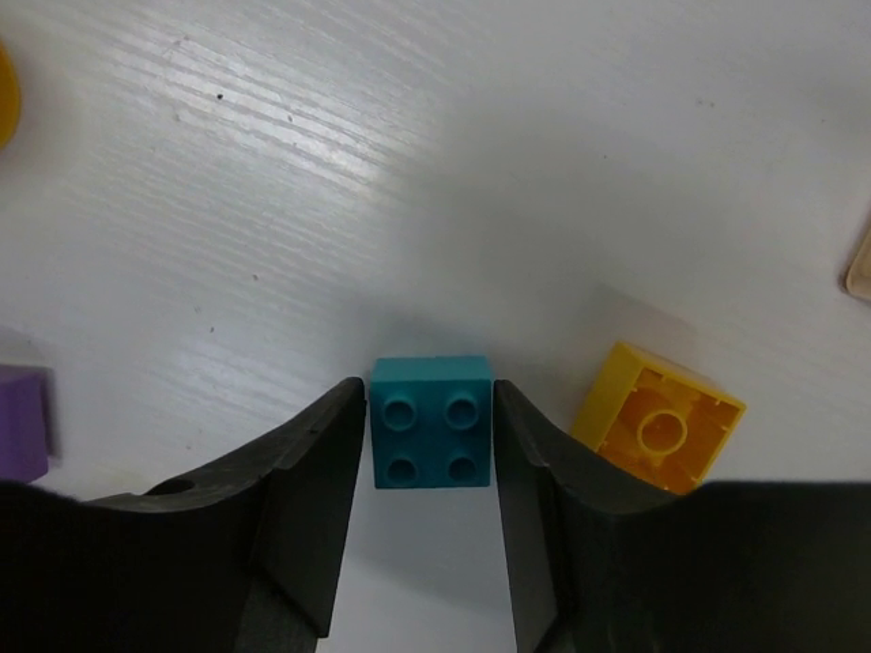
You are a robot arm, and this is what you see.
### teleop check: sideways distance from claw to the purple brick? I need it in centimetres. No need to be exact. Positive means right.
-11

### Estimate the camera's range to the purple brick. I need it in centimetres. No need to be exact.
14

